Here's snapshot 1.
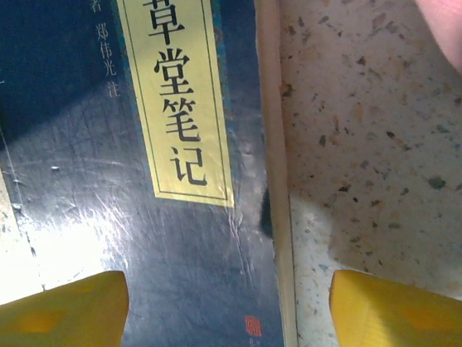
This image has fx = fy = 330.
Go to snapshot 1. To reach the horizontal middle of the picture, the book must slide right.
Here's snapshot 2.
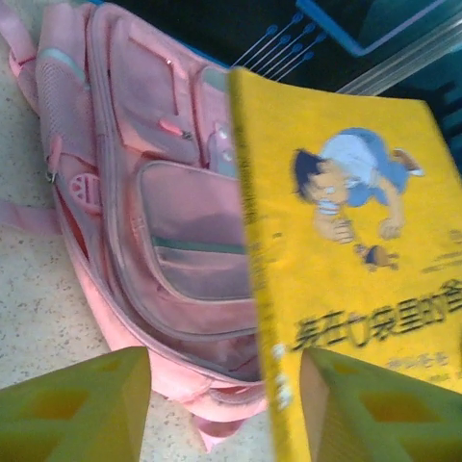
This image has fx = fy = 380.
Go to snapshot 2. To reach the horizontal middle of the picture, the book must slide left.
